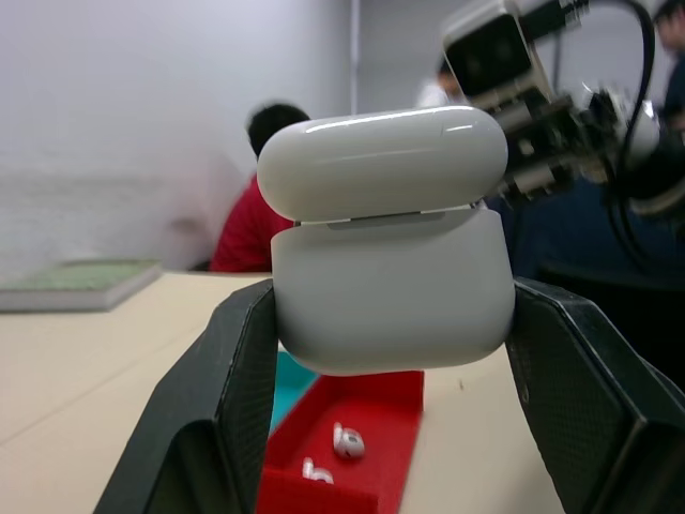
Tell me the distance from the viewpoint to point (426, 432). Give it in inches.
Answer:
Maybe 13.7in.
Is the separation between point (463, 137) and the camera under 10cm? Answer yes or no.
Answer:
Yes.
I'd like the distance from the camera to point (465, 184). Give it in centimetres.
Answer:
8.4cm, roughly.
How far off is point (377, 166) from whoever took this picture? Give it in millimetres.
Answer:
82mm or so.
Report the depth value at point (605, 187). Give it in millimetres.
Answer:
319mm.
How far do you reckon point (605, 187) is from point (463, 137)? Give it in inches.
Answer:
Straight line: 11.8in.
